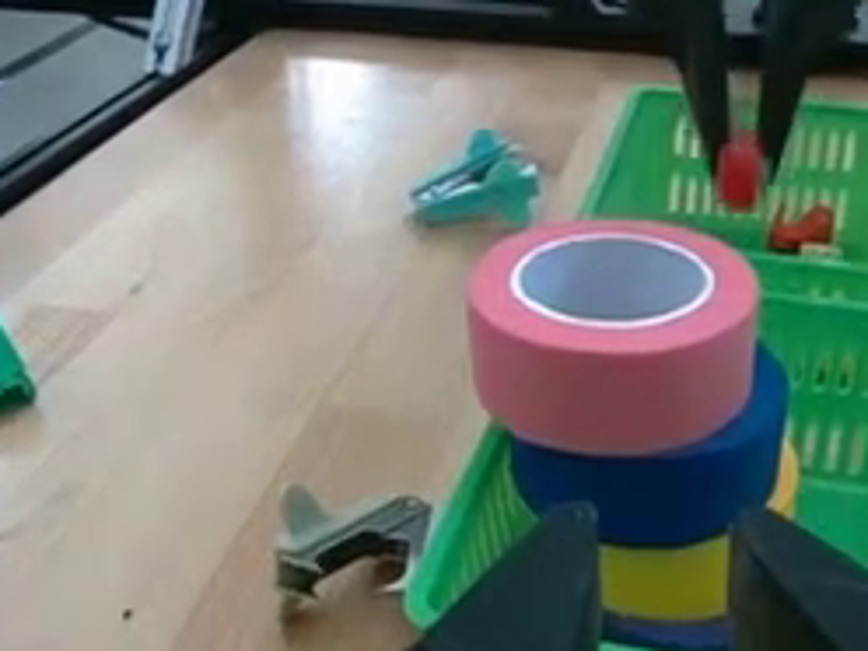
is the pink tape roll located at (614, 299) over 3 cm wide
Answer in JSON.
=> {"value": true}
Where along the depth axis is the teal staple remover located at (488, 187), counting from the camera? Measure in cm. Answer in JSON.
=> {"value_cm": 49.2}
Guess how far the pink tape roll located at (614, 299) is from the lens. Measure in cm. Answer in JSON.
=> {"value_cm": 24.2}
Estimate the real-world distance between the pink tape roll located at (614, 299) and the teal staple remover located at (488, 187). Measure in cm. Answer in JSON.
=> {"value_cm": 26.2}
